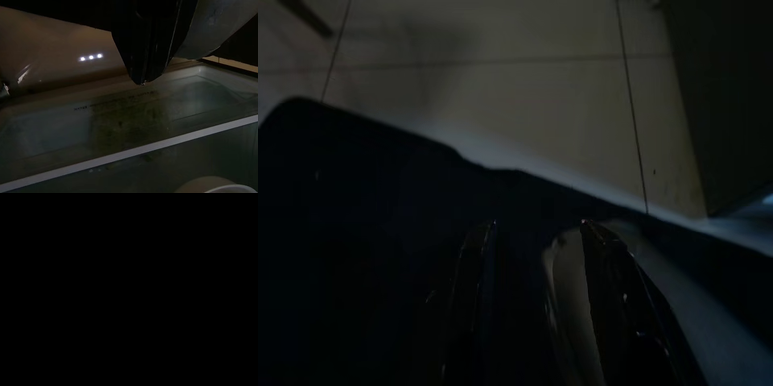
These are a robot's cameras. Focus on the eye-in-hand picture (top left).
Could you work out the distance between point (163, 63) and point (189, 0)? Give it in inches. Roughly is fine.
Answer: 1 inch
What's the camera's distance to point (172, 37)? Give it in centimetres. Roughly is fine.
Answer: 7 centimetres
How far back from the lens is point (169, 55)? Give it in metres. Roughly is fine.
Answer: 0.08 metres
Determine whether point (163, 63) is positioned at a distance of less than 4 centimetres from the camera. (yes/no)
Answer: no
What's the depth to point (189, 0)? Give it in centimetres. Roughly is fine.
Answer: 6 centimetres
